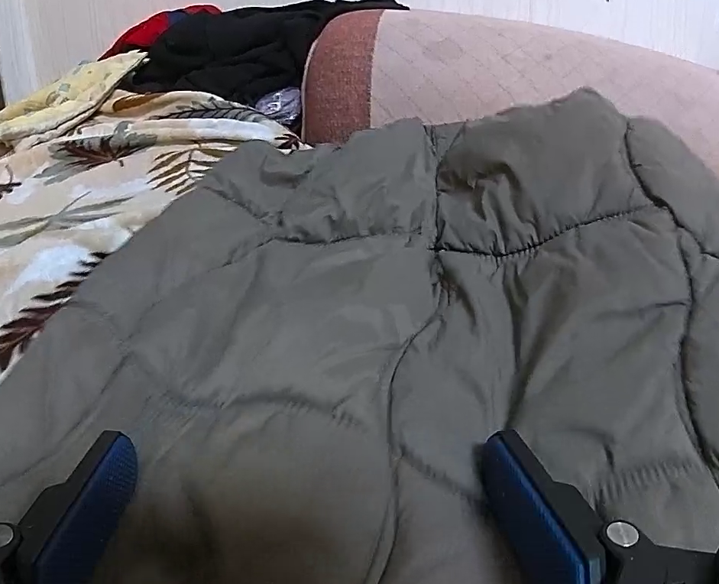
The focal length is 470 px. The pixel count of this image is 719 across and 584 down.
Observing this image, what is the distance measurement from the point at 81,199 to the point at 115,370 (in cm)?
40.8

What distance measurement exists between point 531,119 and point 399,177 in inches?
2.65

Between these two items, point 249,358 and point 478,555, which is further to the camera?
point 249,358

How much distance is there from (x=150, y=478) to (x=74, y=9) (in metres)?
1.18

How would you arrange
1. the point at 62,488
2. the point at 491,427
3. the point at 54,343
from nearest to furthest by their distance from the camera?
the point at 62,488 < the point at 491,427 < the point at 54,343

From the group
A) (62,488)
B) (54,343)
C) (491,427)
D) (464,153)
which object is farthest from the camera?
(464,153)

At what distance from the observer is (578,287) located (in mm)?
138

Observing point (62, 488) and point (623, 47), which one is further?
point (623, 47)

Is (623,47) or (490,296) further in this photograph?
(623,47)

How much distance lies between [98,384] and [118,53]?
0.89 meters

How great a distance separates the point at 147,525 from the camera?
0.316 feet

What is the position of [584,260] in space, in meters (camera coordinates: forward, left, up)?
(0.144, -0.075, 0.011)

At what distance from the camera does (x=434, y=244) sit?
0.18 m

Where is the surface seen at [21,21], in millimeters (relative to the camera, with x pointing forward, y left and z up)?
(823, 839, 715)

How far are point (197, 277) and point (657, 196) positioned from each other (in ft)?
0.59

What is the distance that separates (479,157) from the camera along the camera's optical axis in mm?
199

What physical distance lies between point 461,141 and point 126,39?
852mm

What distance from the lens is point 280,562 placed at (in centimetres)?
9.2

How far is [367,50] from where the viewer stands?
57.6 cm

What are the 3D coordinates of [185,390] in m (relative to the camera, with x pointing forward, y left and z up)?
(0.130, 0.051, -0.029)

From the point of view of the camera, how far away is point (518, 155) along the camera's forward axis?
18.5 cm

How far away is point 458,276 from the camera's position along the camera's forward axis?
15.9cm

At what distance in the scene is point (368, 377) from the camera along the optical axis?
0.13 m
